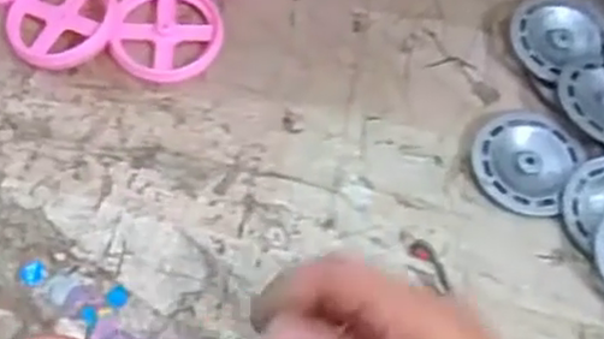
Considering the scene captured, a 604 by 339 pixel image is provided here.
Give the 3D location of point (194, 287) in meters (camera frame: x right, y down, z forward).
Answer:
(-0.053, 0.058, 0.384)

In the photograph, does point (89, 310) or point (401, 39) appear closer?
point (89, 310)

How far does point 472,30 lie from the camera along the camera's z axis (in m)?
0.479

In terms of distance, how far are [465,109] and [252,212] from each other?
134 mm

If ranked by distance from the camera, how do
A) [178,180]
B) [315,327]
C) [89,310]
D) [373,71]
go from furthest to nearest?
[373,71], [178,180], [89,310], [315,327]

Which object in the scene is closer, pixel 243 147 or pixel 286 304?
pixel 286 304

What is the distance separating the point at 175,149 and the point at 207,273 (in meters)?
0.074

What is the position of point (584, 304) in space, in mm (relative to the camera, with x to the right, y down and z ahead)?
(133, 65, 402)

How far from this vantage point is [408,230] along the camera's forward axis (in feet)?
1.355

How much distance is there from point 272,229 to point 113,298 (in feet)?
0.288

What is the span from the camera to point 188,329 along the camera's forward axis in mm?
373

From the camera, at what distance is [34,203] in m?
0.397

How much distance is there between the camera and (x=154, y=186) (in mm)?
410

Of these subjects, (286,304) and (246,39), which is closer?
(286,304)

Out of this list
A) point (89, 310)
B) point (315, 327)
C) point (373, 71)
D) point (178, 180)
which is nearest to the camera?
point (315, 327)

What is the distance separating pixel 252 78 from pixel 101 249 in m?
0.132

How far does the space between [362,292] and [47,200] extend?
186mm

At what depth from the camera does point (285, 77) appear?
0.452m

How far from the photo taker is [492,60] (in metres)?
0.471

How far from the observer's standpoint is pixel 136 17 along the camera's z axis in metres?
0.466

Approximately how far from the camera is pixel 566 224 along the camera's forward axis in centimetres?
42.2

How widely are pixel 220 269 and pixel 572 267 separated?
0.173m

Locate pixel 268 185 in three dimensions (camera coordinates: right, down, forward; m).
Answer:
(-0.018, 0.009, 0.416)
